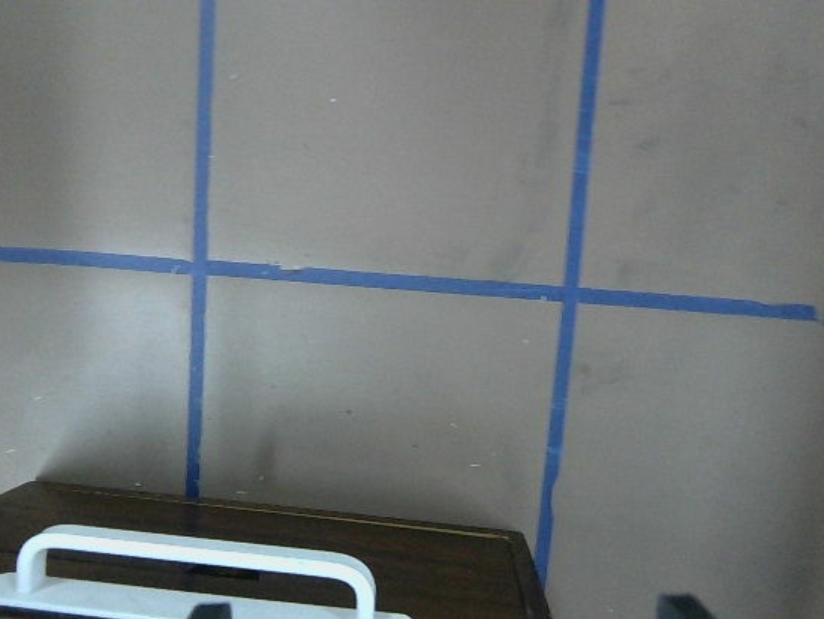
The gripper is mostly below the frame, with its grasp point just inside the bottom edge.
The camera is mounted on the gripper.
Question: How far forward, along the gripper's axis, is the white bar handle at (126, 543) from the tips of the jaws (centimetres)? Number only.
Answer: 15.3

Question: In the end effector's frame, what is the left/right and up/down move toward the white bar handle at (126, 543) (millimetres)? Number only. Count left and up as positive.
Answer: [+133, -41]

